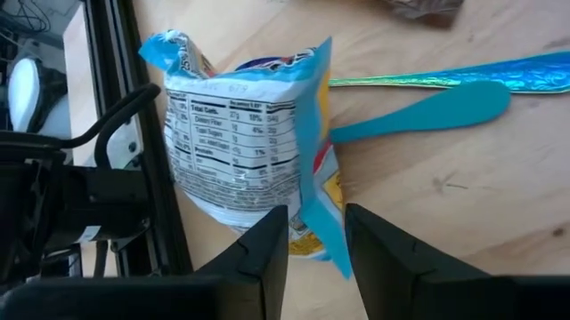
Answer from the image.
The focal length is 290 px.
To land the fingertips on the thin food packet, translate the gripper 2.3 centimeters left, 2.2 centimeters up and 0.3 centimeters forward.
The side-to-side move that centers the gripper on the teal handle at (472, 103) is 7.3 centimeters right.
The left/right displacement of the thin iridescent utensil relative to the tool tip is 9.2 centimeters right.
